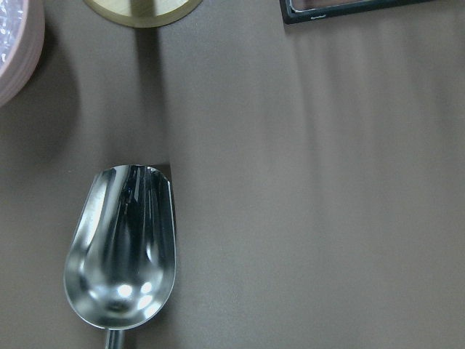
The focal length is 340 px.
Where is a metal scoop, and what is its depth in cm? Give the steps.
Position in the image: (122, 251)
Opposite edges: (67, 257), (176, 257)
Size in the image = 176 − 67 = 109 px
Actual size ≈ 9.6 cm
Depth = focal length × actual size ÷ size in the image = 340 × 9.6 ÷ 109 = 29.9 cm
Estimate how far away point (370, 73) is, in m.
0.353
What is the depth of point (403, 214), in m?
0.357
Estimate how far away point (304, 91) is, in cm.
34.8
